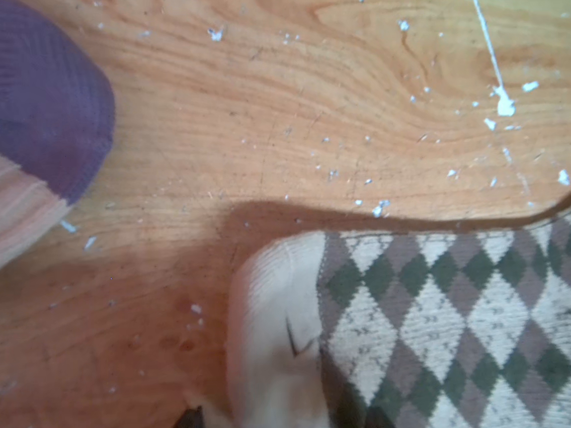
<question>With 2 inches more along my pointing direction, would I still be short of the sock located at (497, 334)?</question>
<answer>no</answer>
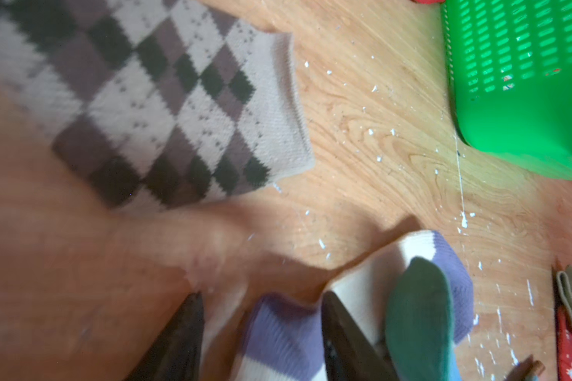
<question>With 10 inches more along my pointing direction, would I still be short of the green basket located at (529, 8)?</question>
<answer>no</answer>
